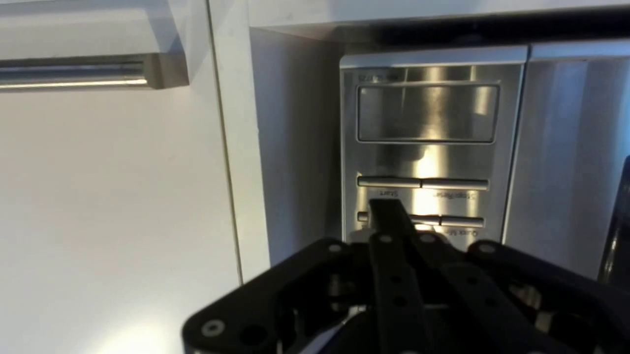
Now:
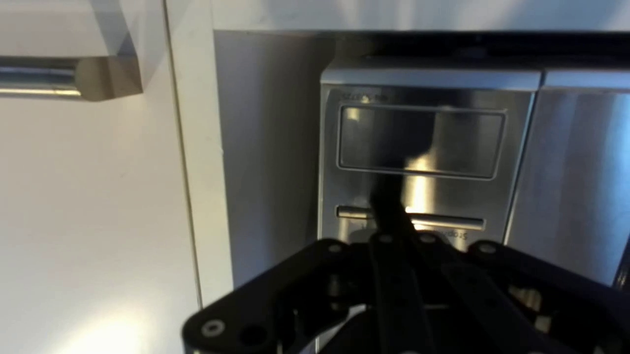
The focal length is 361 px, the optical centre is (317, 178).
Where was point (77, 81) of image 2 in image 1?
[145, 71]
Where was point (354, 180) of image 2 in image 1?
[371, 152]
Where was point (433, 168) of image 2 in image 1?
[440, 136]
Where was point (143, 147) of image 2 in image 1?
[190, 132]
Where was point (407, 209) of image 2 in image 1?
[419, 176]
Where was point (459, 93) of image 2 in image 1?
[458, 69]
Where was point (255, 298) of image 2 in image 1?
on the gripper
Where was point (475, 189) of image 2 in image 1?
[478, 153]
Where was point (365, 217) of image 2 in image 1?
[382, 185]
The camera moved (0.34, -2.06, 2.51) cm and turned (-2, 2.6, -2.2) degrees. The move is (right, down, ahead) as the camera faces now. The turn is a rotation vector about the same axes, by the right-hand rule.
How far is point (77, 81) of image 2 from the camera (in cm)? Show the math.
In image 1: (145, 71)
Lens distortion: small
Corrected for the turn = (145, 71) rotated by (2, -2.6, 2.2) degrees = (127, 47)
Shift in x = 127 − 77 = 50 px
Pixels from centre = 127 − 317 = -190 px
Depth = (focal length × move right − pixels from centre × move ahead) ÷ shift = (361 × 0.34 − (-190) × 2.51) ÷ 50 = (122.74 − (-476.9)) ÷ 50 = 599.64 ÷ 50 = 12.0 cm
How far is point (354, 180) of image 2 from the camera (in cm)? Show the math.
In image 1: (371, 152)
Lens distortion: small
Corrected for the turn = (371, 152) rotated by (2, -2.6, 2.2) degrees = (356, 141)
Shift in y = 141 − 180 = -39 px
Pixels from centre = 141 − 178 = -37 px
Depth = (focal length × move down − pixels from centre × move ahead) ÷ shift = (361 × (-2.06) − (-37) × 2.51) ÷ (-39) = (-743.66 − (-92.87)) ÷ (-39) = -650.79 ÷ (-39) = 16.7 cm
